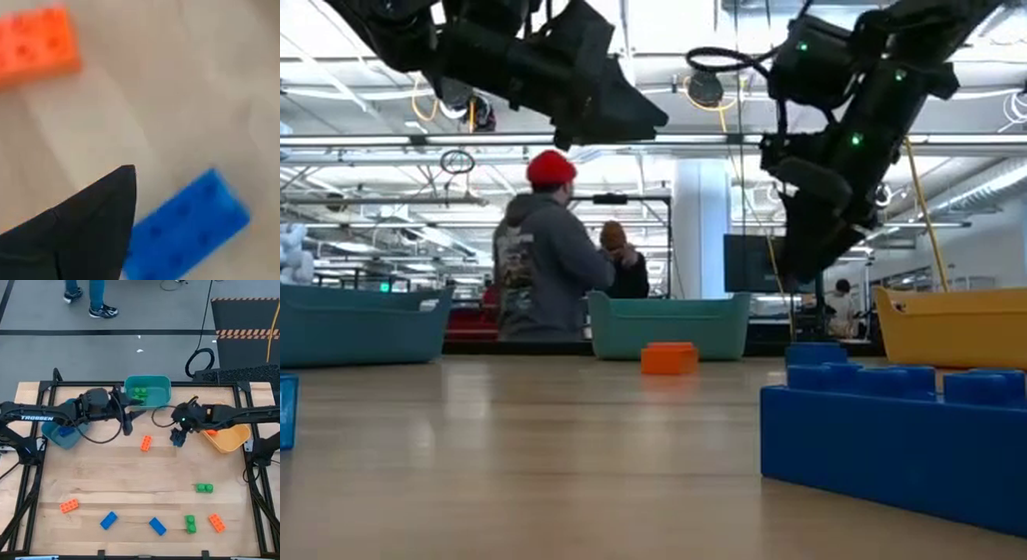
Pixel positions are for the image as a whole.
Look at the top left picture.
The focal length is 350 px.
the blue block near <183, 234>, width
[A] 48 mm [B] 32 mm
[B]
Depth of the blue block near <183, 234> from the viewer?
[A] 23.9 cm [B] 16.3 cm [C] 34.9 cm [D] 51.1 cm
[B]
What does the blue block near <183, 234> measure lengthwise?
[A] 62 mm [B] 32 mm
[A]
